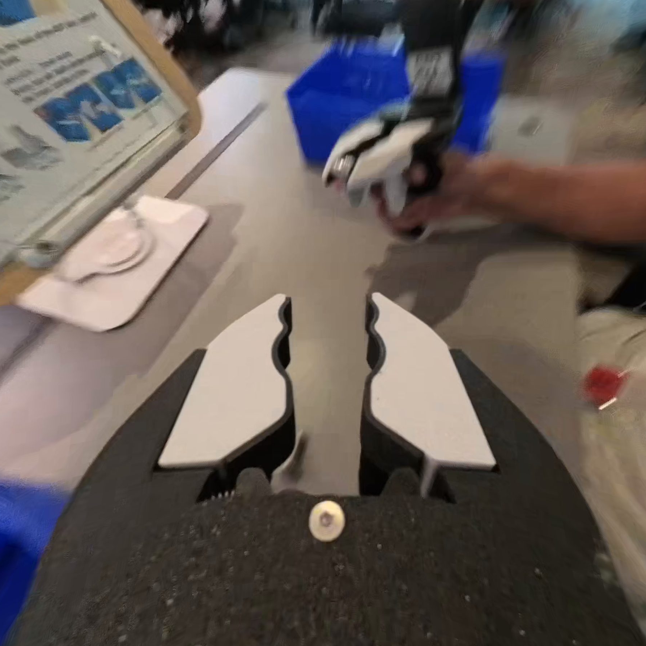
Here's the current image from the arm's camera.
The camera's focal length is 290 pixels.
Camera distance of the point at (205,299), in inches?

14.6 inches

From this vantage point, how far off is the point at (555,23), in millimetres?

2572 millimetres

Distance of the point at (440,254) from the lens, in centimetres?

37.9 centimetres

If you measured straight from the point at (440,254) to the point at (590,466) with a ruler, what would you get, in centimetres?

30.7 centimetres

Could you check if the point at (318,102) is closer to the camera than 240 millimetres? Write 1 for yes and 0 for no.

0

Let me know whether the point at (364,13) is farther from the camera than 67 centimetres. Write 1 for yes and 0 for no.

1

